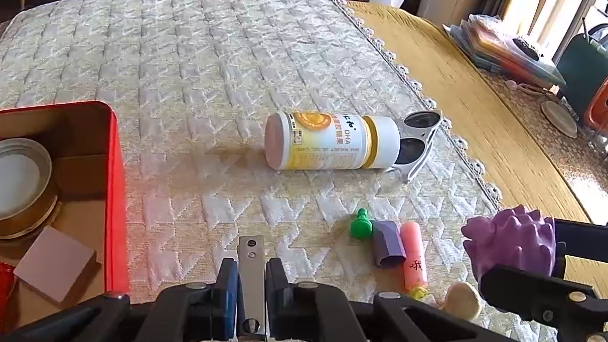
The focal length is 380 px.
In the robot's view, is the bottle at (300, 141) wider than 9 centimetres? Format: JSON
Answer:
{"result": false}
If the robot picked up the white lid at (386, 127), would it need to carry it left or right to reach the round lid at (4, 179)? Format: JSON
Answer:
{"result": "left"}
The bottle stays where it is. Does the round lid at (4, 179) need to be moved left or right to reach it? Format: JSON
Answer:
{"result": "right"}
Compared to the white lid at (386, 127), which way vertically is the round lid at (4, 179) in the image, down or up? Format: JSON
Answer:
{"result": "down"}
